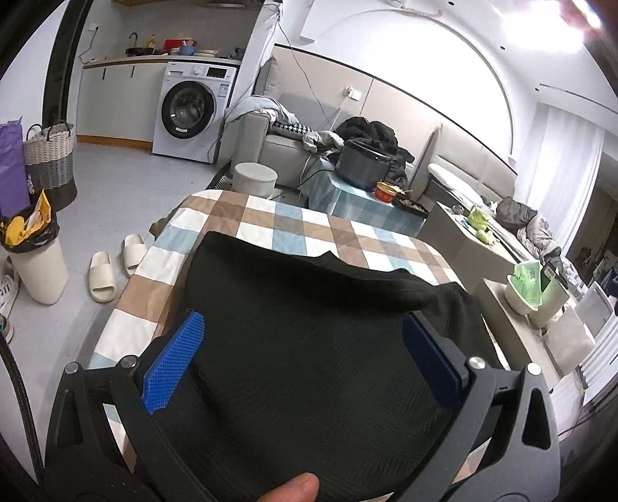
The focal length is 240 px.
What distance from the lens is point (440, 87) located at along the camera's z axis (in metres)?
2.09

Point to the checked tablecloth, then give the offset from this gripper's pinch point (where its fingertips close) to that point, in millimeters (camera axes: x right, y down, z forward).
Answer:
(293, 228), offset (-19, -73, 421)

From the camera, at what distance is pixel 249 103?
166.7 cm

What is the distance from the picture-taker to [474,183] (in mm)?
2671

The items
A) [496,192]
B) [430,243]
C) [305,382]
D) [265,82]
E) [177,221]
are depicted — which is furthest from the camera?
[496,192]

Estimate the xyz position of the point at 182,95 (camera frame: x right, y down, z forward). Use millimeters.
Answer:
(-1092, -1361, 1666)

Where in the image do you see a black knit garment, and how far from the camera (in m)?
(309, 347), 0.292 m

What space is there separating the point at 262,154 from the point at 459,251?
5.100 ft

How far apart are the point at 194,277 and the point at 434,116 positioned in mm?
3118

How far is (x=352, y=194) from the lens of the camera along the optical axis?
4.000 feet

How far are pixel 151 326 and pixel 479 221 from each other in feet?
4.50

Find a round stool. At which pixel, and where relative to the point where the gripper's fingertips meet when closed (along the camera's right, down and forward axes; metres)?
[254,179], offset (-0.313, -0.470, 1.399)

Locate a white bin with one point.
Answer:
[39, 266]

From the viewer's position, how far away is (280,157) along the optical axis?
5.955 ft

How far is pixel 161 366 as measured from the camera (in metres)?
0.07

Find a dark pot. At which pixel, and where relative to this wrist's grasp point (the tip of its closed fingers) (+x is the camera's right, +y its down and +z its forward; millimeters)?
(363,170), offset (346, -456, 1141)

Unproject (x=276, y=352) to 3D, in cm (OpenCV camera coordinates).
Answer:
(-3.1, 13.2, 27.1)

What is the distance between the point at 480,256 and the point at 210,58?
7.989ft

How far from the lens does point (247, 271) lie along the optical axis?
348 millimetres

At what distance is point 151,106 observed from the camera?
1756mm

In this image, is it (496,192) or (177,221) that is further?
(496,192)

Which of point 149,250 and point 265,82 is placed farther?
point 265,82
